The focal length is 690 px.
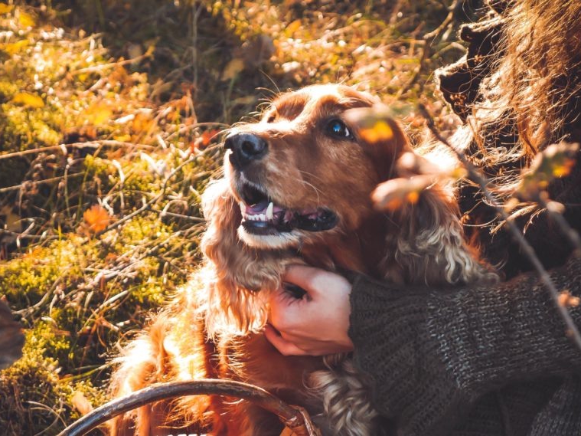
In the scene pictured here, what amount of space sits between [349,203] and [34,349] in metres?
1.35

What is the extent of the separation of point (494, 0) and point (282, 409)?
1607mm

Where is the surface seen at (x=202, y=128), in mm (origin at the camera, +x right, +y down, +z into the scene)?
(-435, -443, 3423)

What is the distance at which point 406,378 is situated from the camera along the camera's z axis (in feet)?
5.66

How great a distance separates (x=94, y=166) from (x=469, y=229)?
68.8 inches

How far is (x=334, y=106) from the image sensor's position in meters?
2.03

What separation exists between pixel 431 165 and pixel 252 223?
3.55 feet

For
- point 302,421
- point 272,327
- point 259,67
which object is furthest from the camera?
point 259,67

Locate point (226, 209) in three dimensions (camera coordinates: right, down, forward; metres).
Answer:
(-0.20, -0.03, 2.16)

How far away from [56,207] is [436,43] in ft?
6.73

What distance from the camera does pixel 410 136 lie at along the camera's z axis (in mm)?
2298

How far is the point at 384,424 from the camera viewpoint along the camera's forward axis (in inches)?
80.2

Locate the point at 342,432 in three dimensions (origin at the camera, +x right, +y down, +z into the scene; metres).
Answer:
(0.15, 0.62, 1.99)

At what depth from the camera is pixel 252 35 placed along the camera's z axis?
379cm

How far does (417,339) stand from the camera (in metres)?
1.72

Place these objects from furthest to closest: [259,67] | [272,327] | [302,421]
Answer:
[259,67]
[272,327]
[302,421]

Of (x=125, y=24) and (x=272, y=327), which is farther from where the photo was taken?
(x=125, y=24)

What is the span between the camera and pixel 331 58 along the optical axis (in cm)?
366

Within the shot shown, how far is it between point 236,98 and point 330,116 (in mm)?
1578

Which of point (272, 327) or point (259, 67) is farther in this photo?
point (259, 67)

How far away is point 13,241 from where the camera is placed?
2.92 meters

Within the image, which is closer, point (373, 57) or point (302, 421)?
point (302, 421)

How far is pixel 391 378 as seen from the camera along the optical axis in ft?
5.70
